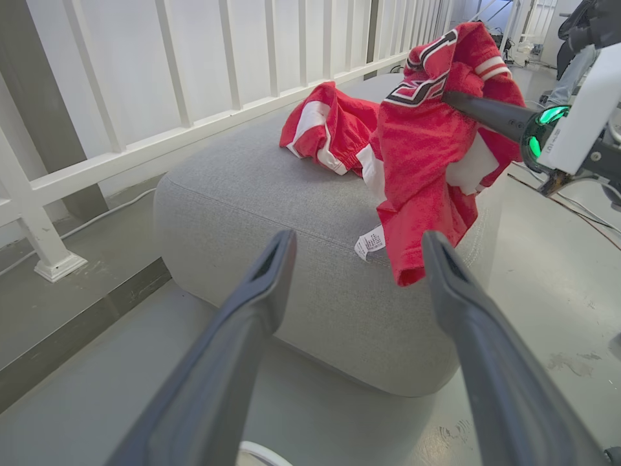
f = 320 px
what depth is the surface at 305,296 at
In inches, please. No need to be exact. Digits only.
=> 17
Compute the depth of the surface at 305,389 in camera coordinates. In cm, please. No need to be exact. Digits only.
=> 57
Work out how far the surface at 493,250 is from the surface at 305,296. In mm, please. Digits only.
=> 285
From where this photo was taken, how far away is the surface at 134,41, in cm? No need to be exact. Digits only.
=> 86
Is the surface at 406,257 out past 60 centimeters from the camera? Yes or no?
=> no
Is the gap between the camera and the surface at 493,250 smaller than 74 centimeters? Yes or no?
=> yes
